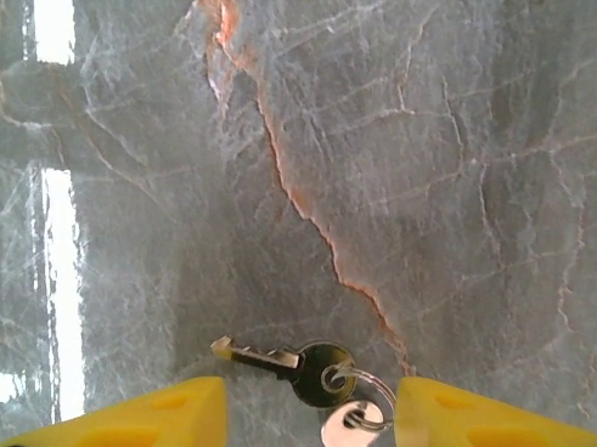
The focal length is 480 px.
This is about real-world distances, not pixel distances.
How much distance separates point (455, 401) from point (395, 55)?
0.06 meters

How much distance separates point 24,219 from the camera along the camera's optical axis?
3.66 inches

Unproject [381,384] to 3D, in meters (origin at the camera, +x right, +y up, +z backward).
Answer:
(0.018, -0.035, -0.104)

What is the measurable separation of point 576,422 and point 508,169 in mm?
62

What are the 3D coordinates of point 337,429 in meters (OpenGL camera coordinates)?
(0.009, -0.045, -0.104)

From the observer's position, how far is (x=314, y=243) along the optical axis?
0.314ft

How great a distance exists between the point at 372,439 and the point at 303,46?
8.5 cm

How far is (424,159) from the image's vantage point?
92 mm

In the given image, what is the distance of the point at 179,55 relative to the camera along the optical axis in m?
0.09

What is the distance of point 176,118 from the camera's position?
0.09 meters

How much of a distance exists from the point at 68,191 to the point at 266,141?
3.9cm

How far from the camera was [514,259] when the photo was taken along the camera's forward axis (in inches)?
3.84

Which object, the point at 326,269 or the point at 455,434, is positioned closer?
the point at 455,434

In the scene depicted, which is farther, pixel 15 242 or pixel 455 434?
pixel 15 242

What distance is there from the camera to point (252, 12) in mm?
85

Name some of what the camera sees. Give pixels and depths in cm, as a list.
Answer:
- flat keys (322, 374): 10.1 cm

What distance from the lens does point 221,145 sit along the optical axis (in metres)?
0.09
